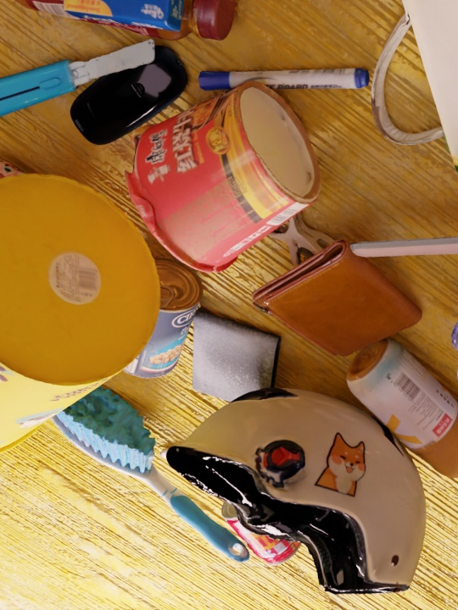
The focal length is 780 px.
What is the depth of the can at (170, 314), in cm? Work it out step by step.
Edges: (182, 264), (149, 378)
Real size across the view ≈ 12.2 cm
Apparent size = sqrt((182 - 149)^2 + (378 - 264)^2) = 119 px
Distance from the camera = focal length * real size / apparent size = 780 * 12.2 / 119 = 80.0 cm
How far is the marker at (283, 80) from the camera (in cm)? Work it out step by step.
Edges: (198, 80), (369, 77)
Real size across the view ≈ 14.0 cm
Apparent size = sqrt((369 - 198)^2 + (80 - 77)^2) = 171 px
Distance from the camera = focal length * real size / apparent size = 780 * 14.0 / 171 = 63.9 cm
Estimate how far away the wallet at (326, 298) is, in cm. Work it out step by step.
Edges: (252, 297), (421, 316)
Real size across the view ≈ 15.6 cm
Apparent size = sqrt((421 - 252)^2 + (316 - 297)^2) = 170 px
Distance from the camera = focal length * real size / apparent size = 780 * 15.6 / 170 = 71.6 cm
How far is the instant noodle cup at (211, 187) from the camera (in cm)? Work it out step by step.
Edges: (148, 229), (298, 117)
Real size across the view ≈ 15.4 cm
Apparent size = sqrt((298 - 148)^2 + (229 - 117)^2) = 187 px
Distance from the camera = focal length * real size / apparent size = 780 * 15.4 / 187 = 64.2 cm
